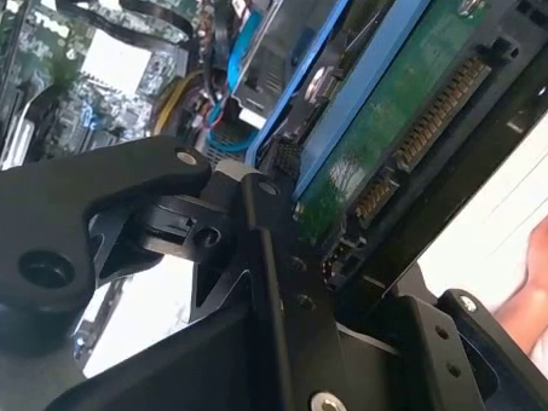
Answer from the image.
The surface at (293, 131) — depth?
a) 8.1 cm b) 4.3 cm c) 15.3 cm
c)
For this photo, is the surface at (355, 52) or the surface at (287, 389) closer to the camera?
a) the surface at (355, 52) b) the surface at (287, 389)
b)
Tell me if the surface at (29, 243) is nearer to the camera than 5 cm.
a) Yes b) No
b)
